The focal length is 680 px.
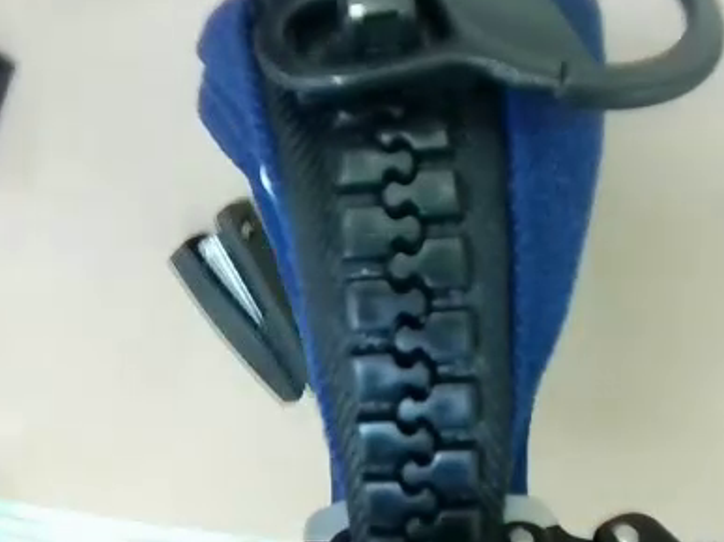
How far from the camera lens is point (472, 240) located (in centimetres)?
8.0

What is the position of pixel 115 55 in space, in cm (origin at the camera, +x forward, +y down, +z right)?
(38.1, -13.3, -15.2)

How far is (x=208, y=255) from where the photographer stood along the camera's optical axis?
37.9 centimetres

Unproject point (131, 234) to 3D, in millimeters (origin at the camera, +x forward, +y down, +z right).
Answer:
(412, -24, -147)

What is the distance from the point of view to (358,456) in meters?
0.08

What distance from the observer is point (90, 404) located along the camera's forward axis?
0.46m

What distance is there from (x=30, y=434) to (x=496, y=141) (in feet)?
1.70

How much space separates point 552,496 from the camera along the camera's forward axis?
0.39m

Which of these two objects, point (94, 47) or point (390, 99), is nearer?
point (390, 99)

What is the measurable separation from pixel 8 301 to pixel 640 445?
449mm

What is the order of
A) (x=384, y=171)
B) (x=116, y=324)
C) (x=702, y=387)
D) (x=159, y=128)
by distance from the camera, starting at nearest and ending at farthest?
(x=384, y=171) → (x=702, y=387) → (x=159, y=128) → (x=116, y=324)

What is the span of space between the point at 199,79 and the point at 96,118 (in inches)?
3.09

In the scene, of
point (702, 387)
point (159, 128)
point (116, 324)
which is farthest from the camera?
point (116, 324)

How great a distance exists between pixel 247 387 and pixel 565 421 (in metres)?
0.20

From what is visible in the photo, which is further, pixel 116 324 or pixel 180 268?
pixel 116 324

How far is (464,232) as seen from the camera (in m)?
0.08

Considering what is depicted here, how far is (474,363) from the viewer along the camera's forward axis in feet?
0.26

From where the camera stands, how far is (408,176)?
80mm

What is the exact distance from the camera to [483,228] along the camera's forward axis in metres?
0.08

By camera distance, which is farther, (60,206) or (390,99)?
(60,206)

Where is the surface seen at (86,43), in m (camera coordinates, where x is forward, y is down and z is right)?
(0.383, -0.143, -0.173)

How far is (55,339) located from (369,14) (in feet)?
1.46

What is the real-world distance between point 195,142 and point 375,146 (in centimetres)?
32.6
